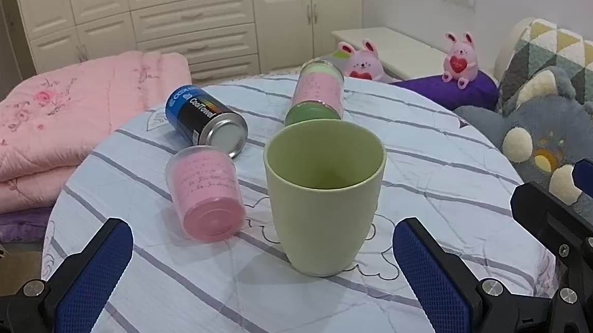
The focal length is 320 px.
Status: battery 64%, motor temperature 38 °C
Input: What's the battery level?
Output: 64%
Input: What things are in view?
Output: A green cup, a pink cup, a pink and green container, a can, pink bunny figures, a grey plush toy, a pillow, pink bedding, white cabinets and a table with a striped cloth.
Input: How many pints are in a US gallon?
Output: 8 pints
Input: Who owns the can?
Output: Can't tell from the photo.
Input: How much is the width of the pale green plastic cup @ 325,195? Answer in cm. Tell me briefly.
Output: Probably around 7.0 cm.
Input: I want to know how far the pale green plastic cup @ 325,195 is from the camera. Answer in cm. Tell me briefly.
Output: Approximately 16.9 cm.
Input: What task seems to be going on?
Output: Probably grasping the green cup.
